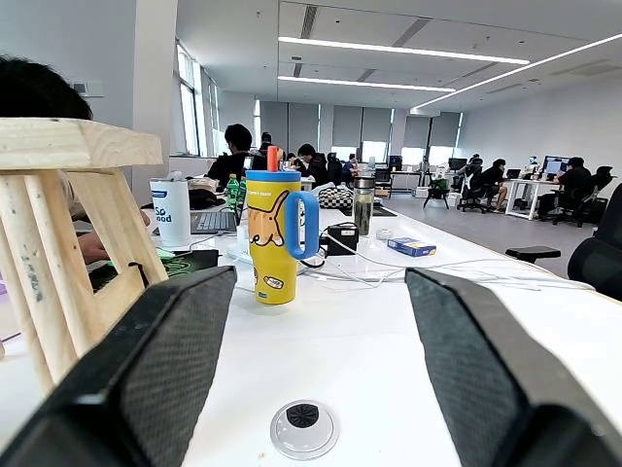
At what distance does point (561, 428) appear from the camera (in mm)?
45

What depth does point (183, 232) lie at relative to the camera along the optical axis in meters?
0.770

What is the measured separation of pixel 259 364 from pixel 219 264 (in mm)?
366

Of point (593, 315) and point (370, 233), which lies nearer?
point (593, 315)

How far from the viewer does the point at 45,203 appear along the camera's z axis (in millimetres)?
160

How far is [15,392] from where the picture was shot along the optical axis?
27.7cm

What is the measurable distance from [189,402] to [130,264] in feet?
0.884

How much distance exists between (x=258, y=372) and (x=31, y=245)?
0.744 feet

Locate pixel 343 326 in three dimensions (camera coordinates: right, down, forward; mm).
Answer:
(38, 103, 417)

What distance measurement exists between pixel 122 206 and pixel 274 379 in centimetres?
22.5

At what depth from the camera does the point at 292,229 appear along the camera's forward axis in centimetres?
42.9

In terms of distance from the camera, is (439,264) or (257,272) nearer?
(257,272)

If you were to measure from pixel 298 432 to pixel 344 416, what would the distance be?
0.045m

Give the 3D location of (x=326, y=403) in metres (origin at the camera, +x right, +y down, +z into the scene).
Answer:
(0.009, 0.142, 0.281)

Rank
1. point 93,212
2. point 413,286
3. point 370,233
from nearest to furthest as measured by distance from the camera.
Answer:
point 413,286
point 93,212
point 370,233

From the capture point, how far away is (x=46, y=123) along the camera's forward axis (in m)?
0.144

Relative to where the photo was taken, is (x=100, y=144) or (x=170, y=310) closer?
(x=170, y=310)

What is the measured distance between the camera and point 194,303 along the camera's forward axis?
7.1 centimetres

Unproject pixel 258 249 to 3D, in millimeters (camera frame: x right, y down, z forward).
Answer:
(-90, -7, 450)

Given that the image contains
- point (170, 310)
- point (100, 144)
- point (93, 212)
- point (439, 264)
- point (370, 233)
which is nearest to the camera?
point (170, 310)

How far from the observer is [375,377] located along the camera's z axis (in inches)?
12.59

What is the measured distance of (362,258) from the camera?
2.382ft

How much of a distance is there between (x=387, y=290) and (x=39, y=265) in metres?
0.482
